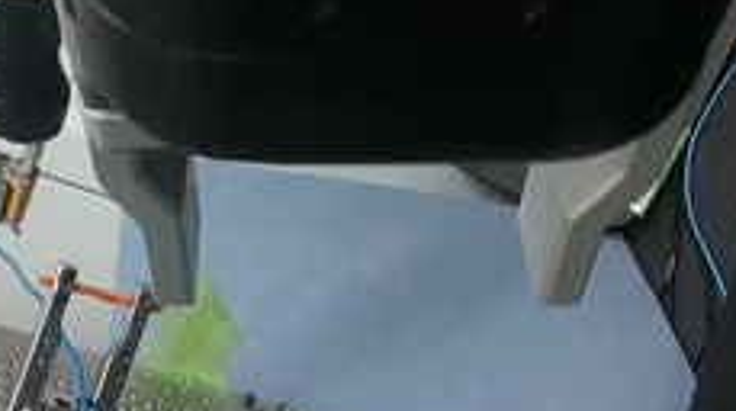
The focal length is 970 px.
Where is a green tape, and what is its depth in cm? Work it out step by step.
Position in the image: (197, 338)
Opposite edges: (161, 323), (238, 345)
Apparent span = sqrt((238 - 161)^2 + (345 - 323)^2) = 80 px
True span: about 6.5 cm
Depth = focal length * true span / apparent span = 970 * 6.5 / 80 = 78.8 cm
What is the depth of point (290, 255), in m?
1.109
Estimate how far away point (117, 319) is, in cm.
97.0
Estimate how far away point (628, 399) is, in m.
1.050
